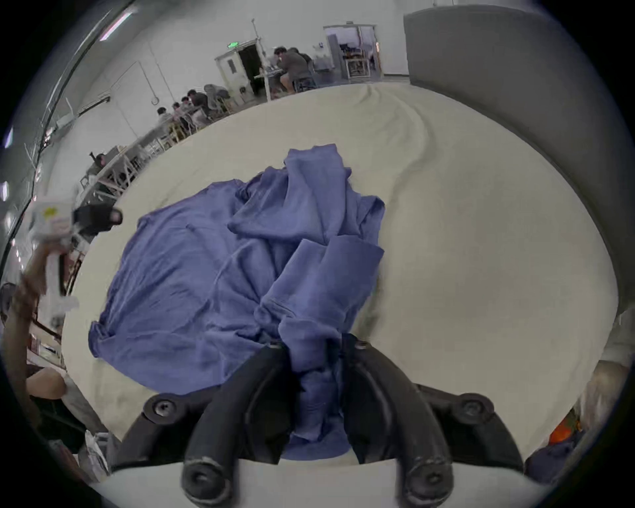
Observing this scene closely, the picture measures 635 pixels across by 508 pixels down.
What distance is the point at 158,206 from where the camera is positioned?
0.365 metres

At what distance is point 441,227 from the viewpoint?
6.97 inches

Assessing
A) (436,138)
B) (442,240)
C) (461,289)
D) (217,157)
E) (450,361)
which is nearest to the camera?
(450,361)

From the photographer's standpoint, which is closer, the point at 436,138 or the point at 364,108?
the point at 436,138

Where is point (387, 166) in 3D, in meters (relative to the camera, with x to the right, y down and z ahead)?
(0.104, -0.130, 0.249)

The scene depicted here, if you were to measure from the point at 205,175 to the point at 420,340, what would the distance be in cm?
50.3

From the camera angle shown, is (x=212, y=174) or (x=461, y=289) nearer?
(x=461, y=289)

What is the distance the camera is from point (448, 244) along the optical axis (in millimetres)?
165

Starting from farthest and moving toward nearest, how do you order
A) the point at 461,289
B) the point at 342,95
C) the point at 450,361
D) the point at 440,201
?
the point at 342,95 > the point at 440,201 > the point at 461,289 > the point at 450,361

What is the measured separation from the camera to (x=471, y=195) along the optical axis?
193 millimetres

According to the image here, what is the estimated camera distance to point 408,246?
6.85 inches

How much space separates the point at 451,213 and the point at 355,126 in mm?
305

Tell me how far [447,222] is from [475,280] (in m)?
0.073

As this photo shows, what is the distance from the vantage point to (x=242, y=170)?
332mm

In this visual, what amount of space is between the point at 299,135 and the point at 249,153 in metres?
0.122

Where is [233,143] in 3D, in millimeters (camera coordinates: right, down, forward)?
(-251, -329, 462)

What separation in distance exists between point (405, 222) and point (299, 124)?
0.425 m

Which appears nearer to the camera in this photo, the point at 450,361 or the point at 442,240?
the point at 450,361

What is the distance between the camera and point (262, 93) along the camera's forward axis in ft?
15.317

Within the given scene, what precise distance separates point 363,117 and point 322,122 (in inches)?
4.15

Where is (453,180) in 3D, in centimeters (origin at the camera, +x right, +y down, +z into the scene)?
(19.8, -10.8, 21.3)

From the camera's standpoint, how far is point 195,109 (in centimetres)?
282.9

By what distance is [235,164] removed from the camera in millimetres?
359
